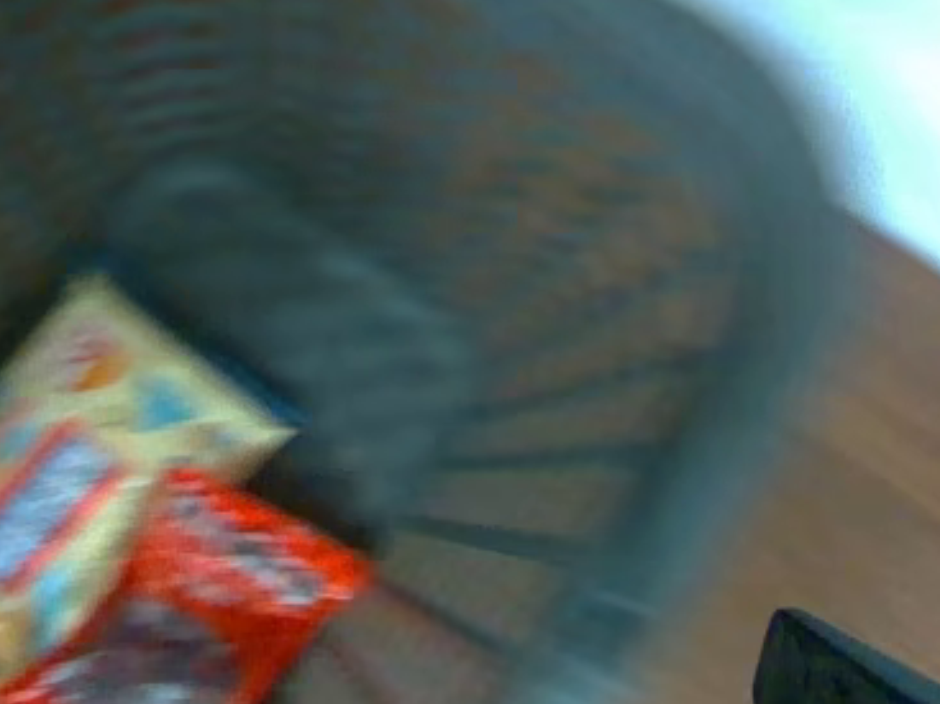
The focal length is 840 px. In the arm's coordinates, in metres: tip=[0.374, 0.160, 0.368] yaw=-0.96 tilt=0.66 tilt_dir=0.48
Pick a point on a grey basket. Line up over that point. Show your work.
Grey basket: at (441, 175)
Where the gripper would land: (288, 565)
Gap right in the picture ≈ 0.058 m
Gap up in the picture ≈ 0.165 m
Picture right, in the arm's axes = (cos(yaw), sin(yaw)) = (cos(-0.96), sin(-0.96)) = (0.574, -0.819)
Picture up, in the arm's axes = (-sin(yaw), cos(yaw)) = (0.819, 0.574)
Move = gap right · picture right + gap up · picture up = 0.058 · (0.574, -0.819) + 0.165 · (0.819, 0.574) = (0.168, 0.047) m
Target = tip + move = (0.374, 0.160) + (0.168, 0.047) = (0.542, 0.207) m
Distance to move = √(0.168² + 0.047²) = 0.174 m
Already lined up (within 0.02 m)? 0.174 ≥ 0.02, so no
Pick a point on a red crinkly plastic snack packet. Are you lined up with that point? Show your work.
Red crinkly plastic snack packet: at (144, 695)
Where the gripper would land: (288, 565)
Gap right in the picture ≈ -0.069 m
Gap up in the picture ≈ -0.062 m
Picture right, in the arm's axes = (cos(yaw), sin(yaw)) = (cos(-0.96), sin(-0.96)) = (0.574, -0.819)
Picture up, in the arm's axes = (-sin(yaw), cos(yaw)) = (0.819, 0.574)
Move = gap right · picture right + gap up · picture up = -0.069 · (0.574, -0.819) + (-0.062) · (0.819, 0.574) = (-0.090, 0.021) m
Target = tip + move = (0.374, 0.160) + (-0.090, 0.021) = (0.284, 0.181) m
Distance to move = √((-0.090)² + 0.021²) = 0.092 m
Lined up (within 0.02 m)? 0.092 ≥ 0.02, so no
